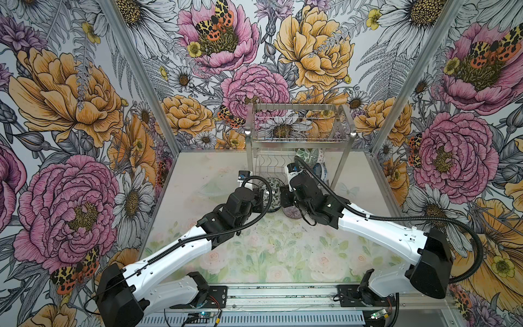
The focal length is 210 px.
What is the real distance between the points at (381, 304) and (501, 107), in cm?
72.7
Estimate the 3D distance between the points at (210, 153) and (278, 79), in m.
0.576
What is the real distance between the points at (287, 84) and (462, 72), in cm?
63.5
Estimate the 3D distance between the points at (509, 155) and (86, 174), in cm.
124.5
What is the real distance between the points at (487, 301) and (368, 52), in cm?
96.3
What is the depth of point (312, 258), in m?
0.846
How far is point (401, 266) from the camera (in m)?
0.544
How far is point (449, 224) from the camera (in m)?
0.774
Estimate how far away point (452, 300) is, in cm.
76.3
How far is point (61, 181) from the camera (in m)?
0.562
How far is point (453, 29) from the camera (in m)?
0.752
